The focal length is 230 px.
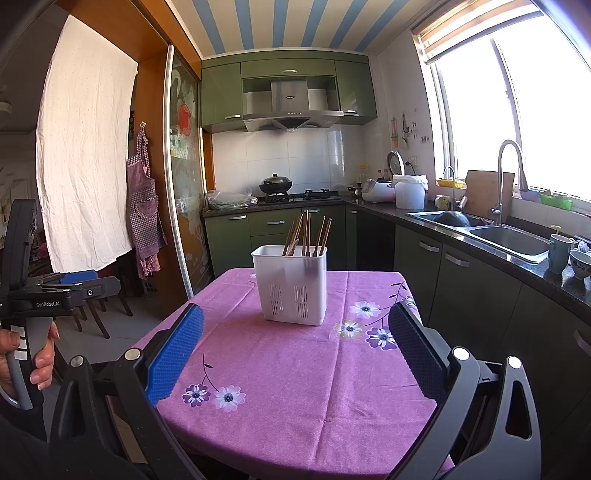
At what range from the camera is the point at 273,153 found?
7.713 feet

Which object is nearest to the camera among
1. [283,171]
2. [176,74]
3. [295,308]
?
[295,308]

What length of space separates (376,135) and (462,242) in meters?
1.88

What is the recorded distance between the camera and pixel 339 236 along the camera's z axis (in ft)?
6.85

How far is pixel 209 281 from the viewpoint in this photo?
1996mm

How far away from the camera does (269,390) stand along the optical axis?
11.80 inches

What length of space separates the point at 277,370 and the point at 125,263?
7.818 feet

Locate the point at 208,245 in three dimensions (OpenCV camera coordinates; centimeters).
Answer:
(-80.6, 1.5, 205.1)

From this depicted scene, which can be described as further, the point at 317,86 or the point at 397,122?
the point at 317,86

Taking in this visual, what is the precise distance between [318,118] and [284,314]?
2.03m

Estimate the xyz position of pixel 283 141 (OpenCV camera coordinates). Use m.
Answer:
(-0.110, -1.123, 2.327)

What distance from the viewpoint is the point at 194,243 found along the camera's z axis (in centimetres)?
171.4

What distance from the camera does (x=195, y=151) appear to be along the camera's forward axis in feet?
5.94

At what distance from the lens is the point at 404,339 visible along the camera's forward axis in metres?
0.09

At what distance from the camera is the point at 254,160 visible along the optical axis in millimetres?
2346

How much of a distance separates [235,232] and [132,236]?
3.060 feet

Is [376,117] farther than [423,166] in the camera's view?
Yes
